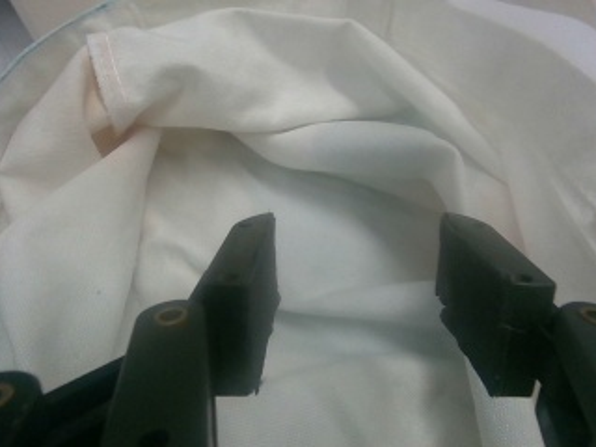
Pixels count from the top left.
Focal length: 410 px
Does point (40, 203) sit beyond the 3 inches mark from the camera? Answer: Yep
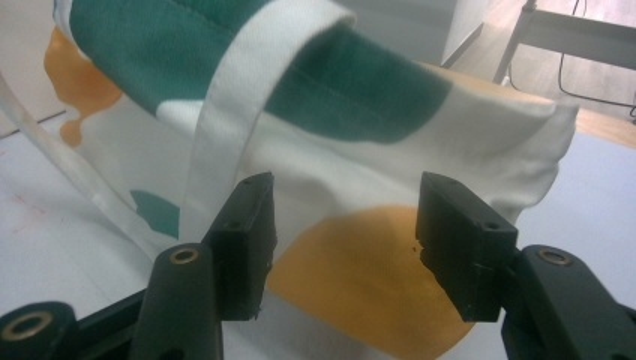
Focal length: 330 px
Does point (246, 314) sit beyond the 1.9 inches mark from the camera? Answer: Yep
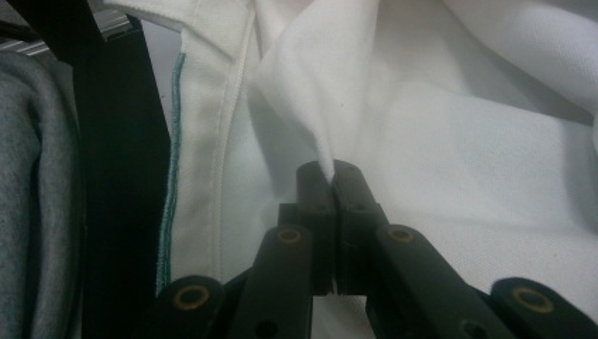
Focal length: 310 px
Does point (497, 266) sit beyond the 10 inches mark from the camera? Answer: Nope
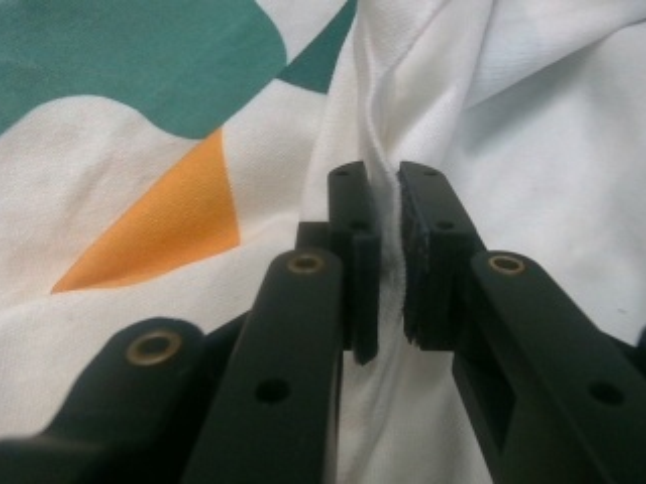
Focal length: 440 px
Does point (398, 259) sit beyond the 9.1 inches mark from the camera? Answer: Nope
